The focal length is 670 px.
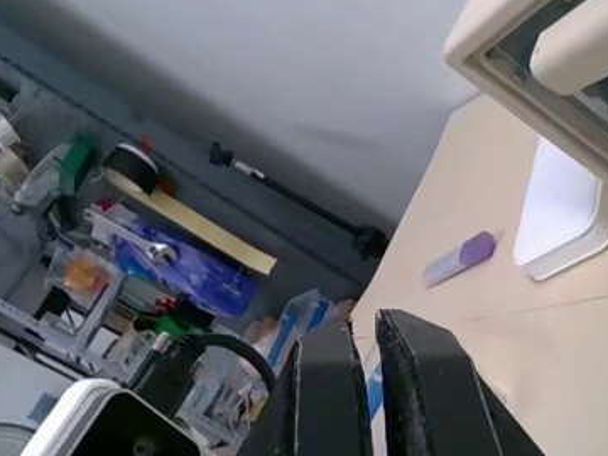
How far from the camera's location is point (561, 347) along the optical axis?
1.474 feet

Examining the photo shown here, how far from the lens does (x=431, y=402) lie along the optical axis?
70 mm

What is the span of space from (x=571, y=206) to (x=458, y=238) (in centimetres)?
21.6

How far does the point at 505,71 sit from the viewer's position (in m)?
0.366

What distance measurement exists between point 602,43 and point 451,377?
0.728 ft

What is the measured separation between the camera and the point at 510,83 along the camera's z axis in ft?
1.213

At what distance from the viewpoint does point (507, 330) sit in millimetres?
520

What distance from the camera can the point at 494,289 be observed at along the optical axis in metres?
0.577

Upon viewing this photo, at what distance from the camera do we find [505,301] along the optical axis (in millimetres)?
548

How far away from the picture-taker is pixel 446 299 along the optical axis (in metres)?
0.649

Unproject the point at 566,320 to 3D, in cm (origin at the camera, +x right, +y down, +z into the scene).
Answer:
(18.6, 6.5, 46.0)

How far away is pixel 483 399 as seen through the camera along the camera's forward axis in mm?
71

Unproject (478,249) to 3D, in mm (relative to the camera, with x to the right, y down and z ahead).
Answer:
(164, 20, 618)

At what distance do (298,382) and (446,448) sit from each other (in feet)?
0.060

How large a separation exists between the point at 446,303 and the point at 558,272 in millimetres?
157

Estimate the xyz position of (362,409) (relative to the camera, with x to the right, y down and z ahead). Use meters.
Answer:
(0.006, 0.019, 0.069)
